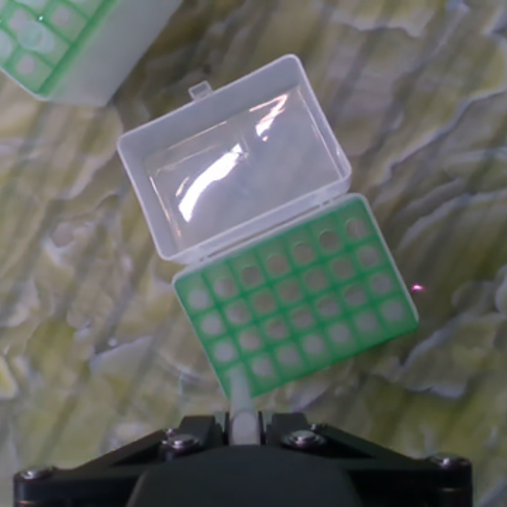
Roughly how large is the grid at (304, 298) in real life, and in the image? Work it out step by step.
Real span: about 12.1 cm
Edge pixels: (203, 345), (391, 259)
Span in the image = sqrt((391 - 203)^2 + (345 - 259)^2) = 207 px
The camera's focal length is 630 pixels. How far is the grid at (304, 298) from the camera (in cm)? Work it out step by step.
Depth = focal length * real span / span in the image = 630 * 12.1 / 207 = 36.8 cm
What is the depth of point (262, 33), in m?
0.48
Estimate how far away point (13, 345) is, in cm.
52.2
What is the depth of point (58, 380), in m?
0.53
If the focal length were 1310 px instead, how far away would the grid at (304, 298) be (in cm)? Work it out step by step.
Depth = focal length * real span / span in the image = 1310 * 12.1 / 207 = 76.6 cm
